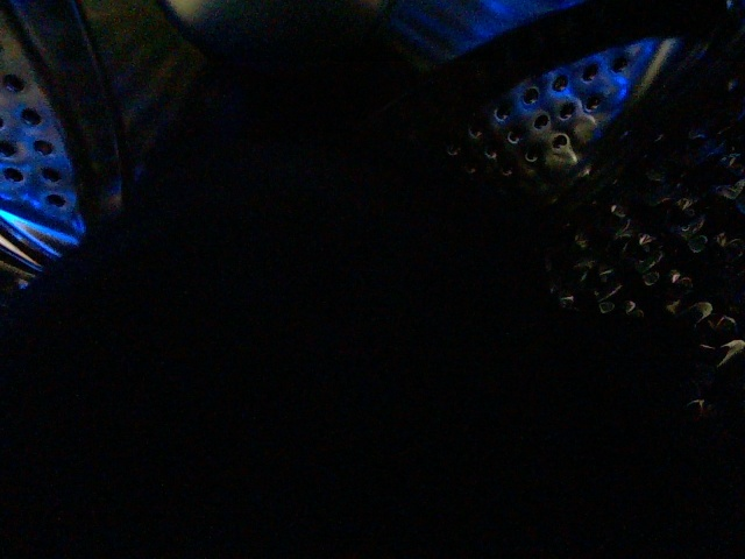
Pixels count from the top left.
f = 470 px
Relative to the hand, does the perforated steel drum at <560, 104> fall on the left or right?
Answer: right
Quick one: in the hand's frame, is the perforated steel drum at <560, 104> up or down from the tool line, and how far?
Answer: up 0.021m
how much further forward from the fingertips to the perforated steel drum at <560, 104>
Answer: 0.230m
